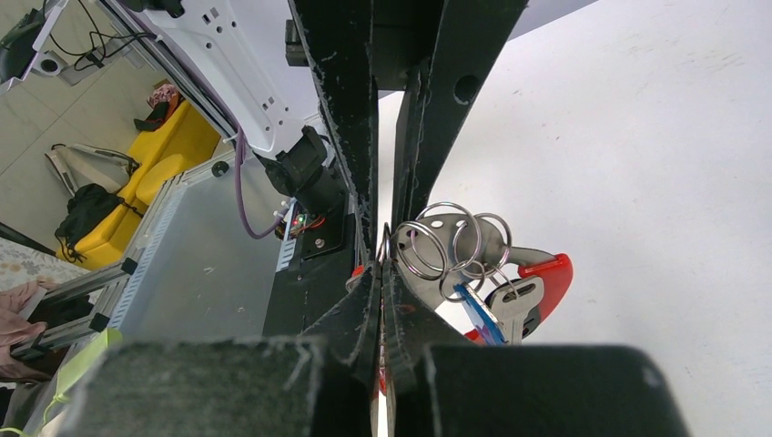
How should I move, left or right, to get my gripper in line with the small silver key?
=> right
